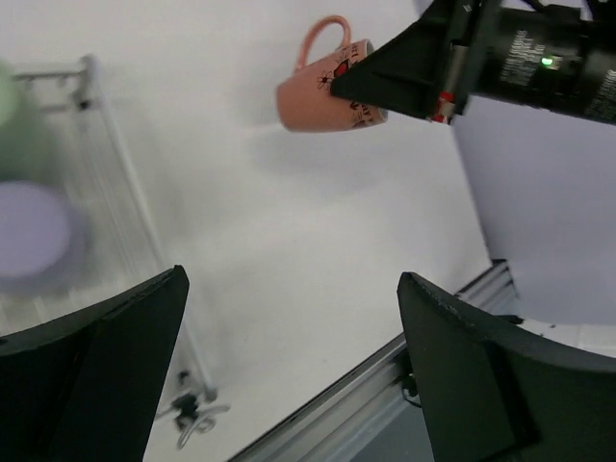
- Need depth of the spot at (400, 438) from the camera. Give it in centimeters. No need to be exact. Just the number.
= 56
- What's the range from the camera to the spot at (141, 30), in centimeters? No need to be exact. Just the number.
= 41
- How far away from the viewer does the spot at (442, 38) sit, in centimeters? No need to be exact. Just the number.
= 25
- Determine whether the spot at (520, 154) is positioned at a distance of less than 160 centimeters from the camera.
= Yes.
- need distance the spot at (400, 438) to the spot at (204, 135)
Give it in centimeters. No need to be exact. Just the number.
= 51
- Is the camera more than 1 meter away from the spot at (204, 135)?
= No.
